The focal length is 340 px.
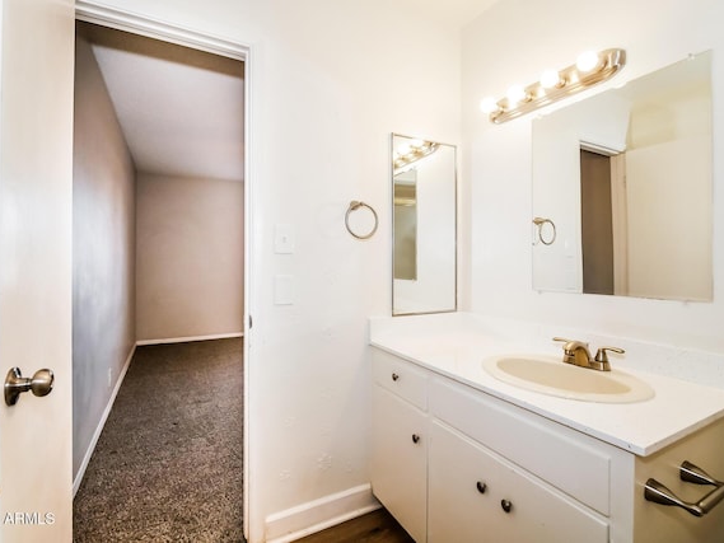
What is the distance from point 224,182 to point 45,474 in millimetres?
5128

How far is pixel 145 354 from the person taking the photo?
450cm

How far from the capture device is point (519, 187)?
1632 mm

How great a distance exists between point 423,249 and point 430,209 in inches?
8.9

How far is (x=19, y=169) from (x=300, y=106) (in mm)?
1021

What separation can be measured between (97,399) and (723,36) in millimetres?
3528

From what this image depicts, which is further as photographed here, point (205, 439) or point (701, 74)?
point (205, 439)

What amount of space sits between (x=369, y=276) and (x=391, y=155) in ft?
2.01

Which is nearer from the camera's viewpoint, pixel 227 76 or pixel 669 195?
pixel 669 195

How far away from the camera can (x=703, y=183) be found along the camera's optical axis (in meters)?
1.06

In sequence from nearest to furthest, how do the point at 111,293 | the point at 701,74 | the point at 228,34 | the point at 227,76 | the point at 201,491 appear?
the point at 701,74 < the point at 228,34 < the point at 201,491 < the point at 227,76 < the point at 111,293

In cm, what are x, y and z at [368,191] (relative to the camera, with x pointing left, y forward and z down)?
(-3, 167, -39)

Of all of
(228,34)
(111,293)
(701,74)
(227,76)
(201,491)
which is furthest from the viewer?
(111,293)

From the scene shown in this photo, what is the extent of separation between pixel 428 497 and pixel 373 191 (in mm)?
1321

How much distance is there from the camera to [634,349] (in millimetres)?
1199

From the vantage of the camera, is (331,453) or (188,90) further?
(188,90)

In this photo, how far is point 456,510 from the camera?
3.80ft

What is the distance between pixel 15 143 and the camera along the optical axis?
0.75 meters

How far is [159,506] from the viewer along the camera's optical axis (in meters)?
1.71

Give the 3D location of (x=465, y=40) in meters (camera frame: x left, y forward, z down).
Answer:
(-0.58, 1.90, -1.29)

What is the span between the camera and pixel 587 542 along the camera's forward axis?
789 millimetres

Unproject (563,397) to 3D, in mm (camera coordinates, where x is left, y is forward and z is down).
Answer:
(-556, 935, 348)

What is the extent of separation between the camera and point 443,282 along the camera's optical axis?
6.16 feet
